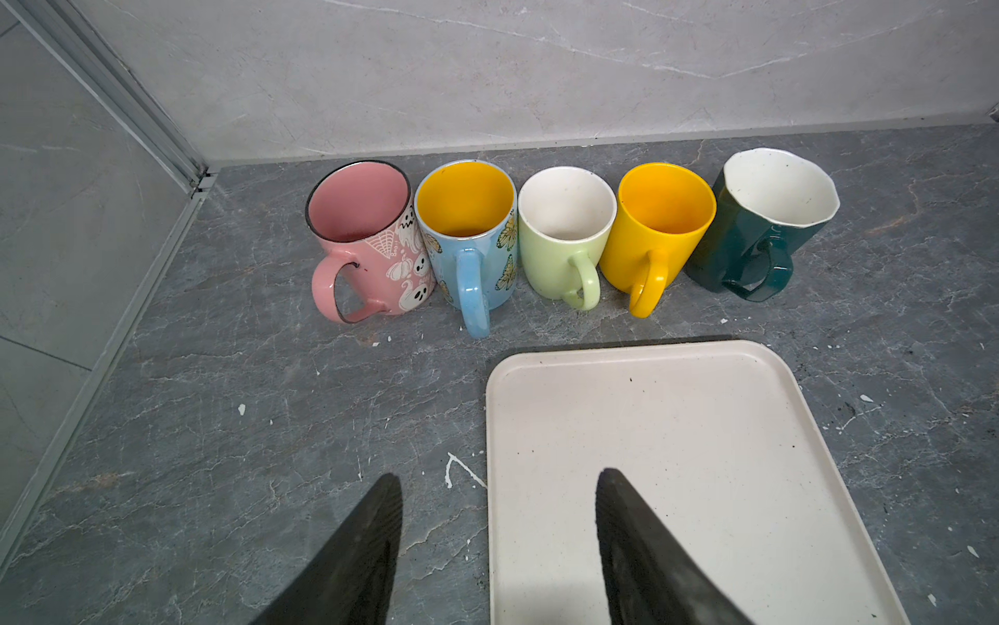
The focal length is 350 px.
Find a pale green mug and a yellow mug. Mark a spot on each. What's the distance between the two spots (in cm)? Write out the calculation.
Pale green mug: pixel (567, 204), depth ≈ 33.3 cm
Yellow mug: pixel (667, 207), depth ≈ 34.0 cm
Offset across the image ≈ 9.9 cm
Depth offset = 34.0 - 33.3 = 0.7 cm
Straight-line distance = √(offset across the image² + depth offset²) = √(9.9² + 0.7²) = 9.9 cm
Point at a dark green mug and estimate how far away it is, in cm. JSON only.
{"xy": [775, 191], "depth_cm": 31.8}
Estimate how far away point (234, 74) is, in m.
0.44
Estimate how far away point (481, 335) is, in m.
0.30
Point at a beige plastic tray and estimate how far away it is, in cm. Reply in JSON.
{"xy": [695, 415], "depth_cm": 30.3}
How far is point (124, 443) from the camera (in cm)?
31.6
